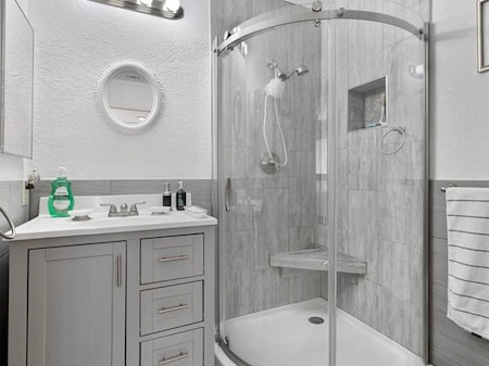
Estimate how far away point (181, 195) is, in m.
1.863
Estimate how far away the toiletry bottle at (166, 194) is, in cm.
184.6
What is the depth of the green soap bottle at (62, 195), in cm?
157.1
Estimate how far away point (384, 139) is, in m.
1.526
